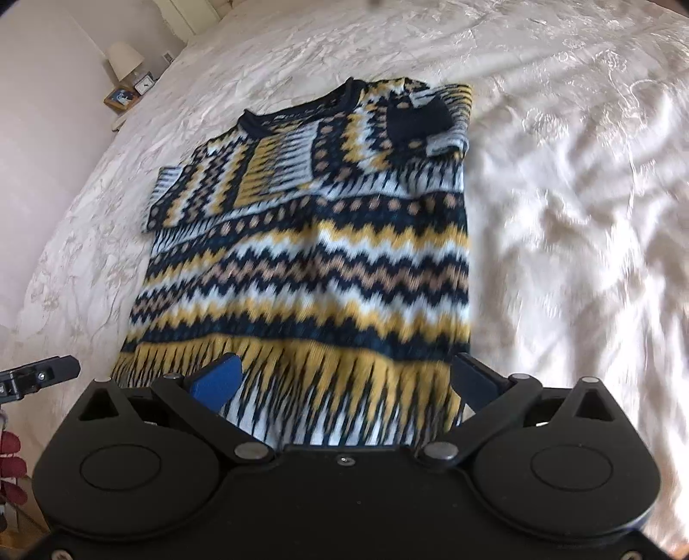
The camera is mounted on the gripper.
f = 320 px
Question: depth of the spot at column 570, row 365
Answer: around 0.158 metres

Question: I'd like the distance from the camera to the spot at column 142, row 108.
Answer: around 0.806 metres

Question: Estimate the distance between the camera and the spot at column 380, row 197.
Answer: around 0.256 metres

Question: Tell me how much more distant the spot at column 76, row 203 is than the spot at column 302, row 278.
Answer: around 0.359 metres

